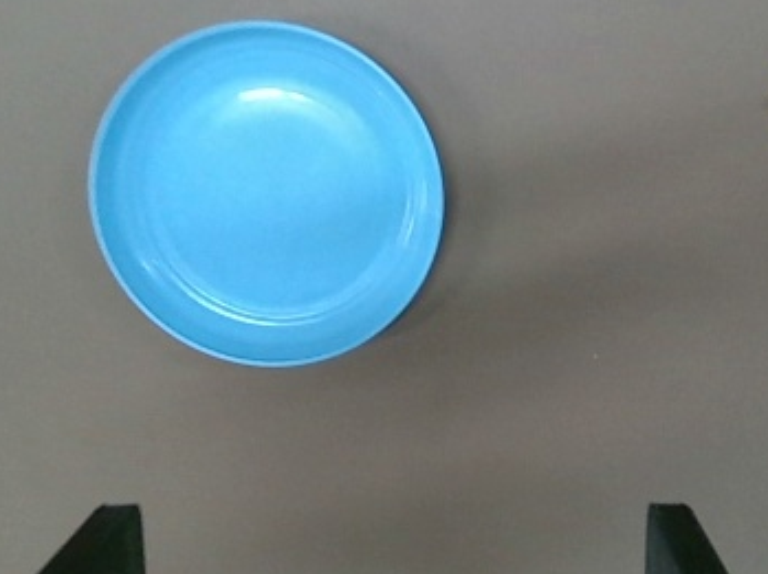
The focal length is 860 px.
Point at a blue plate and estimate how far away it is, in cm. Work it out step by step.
Position in the image: (265, 185)
Opposite edges: (141, 68), (393, 320)
Size in pixels = √((393 − 141)² + (320 − 68)²) = 356 px
Actual size ≈ 20.0 cm
Distance from the camera = focal length × actual size ÷ size in pixels = 860 × 20.0 ÷ 356 = 48.3 cm
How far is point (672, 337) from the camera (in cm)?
52.2
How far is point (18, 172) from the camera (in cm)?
50.0
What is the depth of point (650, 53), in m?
0.486
